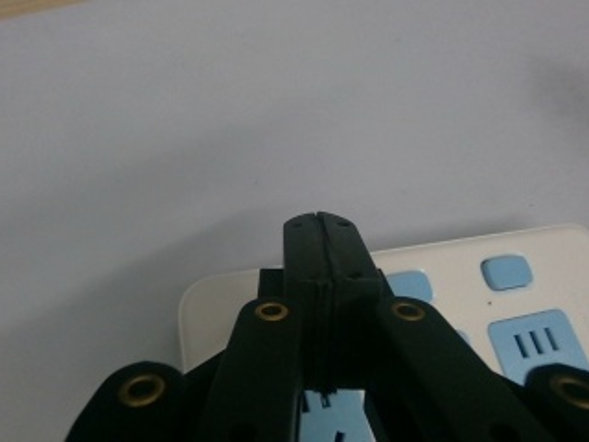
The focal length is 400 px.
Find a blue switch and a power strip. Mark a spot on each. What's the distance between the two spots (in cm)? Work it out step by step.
Blue switch: at (505, 269), depth ≈ 14.5 cm
Power strip: at (525, 290), depth ≈ 14.3 cm
Gap across the image ≈ 1.0 cm
Depth gap = 14.5 − 14.3 = 0.2 cm
Distance = √(gap across the image² + depth gap²) = √(1.0² + 0.2²) = 1.0 cm
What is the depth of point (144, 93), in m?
0.185
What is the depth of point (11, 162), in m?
0.161
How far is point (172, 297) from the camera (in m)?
0.151
